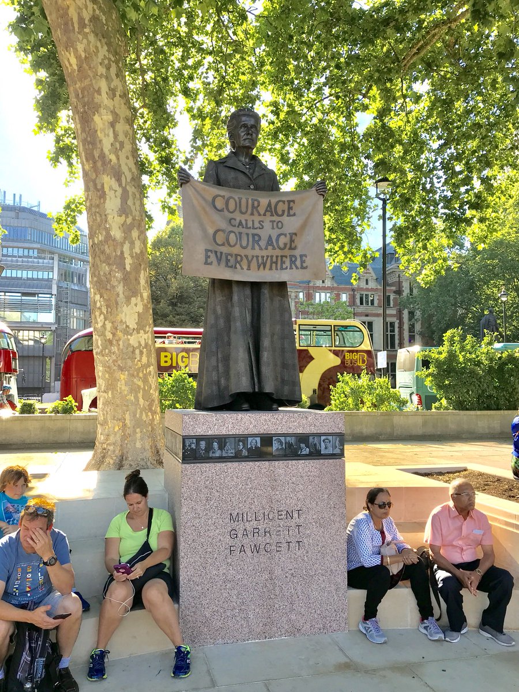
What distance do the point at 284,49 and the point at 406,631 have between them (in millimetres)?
10347

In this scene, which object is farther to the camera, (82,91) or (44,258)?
(44,258)

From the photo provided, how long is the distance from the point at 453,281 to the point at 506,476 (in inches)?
1594

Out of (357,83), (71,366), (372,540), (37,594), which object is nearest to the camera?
(37,594)

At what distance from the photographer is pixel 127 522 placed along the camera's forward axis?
379 centimetres

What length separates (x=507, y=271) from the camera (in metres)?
40.5

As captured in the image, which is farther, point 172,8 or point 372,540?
point 172,8

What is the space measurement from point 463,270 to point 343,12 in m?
36.8

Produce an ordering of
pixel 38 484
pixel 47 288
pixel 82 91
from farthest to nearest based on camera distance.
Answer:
1. pixel 47 288
2. pixel 82 91
3. pixel 38 484

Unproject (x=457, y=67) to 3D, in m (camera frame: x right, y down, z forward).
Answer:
(3.87, -5.44, 10.91)

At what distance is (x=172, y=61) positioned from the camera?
1330 cm

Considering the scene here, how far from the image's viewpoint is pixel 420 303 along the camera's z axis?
47844 mm

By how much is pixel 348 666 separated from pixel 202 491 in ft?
4.44

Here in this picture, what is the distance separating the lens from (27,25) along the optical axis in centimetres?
872

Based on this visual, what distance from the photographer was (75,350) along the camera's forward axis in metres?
18.6

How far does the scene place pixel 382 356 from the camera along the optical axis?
17844 millimetres

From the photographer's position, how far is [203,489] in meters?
3.65

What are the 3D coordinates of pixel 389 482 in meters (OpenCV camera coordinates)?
(1.41, 1.48, 6.06)

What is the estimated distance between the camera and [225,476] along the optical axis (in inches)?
145

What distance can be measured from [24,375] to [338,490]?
171 ft

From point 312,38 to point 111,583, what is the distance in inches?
431

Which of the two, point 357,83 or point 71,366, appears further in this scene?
point 71,366

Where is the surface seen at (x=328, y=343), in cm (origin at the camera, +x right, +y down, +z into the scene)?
(261, -10, 2097)
